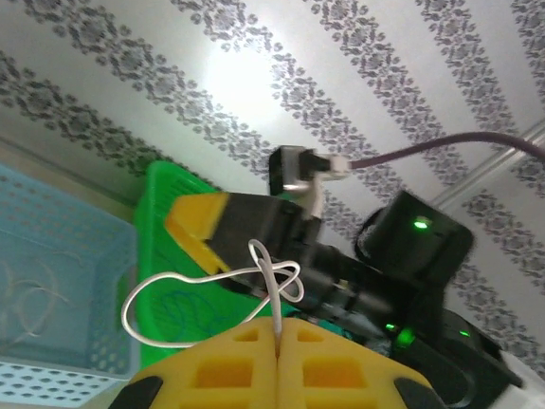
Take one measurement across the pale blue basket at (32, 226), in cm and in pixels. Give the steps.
Real size ≈ 22.6 cm
Edge pixels: (57, 190), (57, 405)
Apparent size = 405 − 190 = 215 px
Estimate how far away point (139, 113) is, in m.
0.590
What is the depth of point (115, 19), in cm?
49.4
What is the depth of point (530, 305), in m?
0.748
